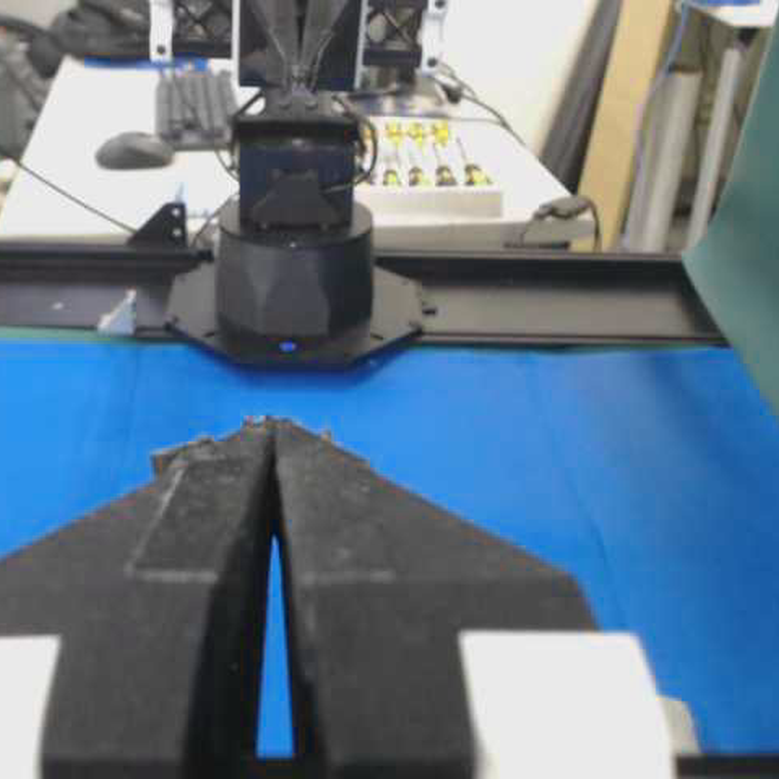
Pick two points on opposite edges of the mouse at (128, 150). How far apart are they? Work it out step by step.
Real size ~ 9.3 cm
Opposite edges: (98, 150), (172, 150)
Size in pixels = 172 - 98 = 74 px
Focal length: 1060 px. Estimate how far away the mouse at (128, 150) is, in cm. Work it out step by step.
Distance from the camera = focal length * real size / size in pixels = 1060 * 9.3 / 74 = 133.2 cm
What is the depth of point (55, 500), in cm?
64.2
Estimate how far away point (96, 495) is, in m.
0.648
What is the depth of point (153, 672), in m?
0.070
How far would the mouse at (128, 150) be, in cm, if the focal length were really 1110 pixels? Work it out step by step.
Distance from the camera = focal length * real size / size in pixels = 1110 * 9.3 / 74 = 139.5 cm
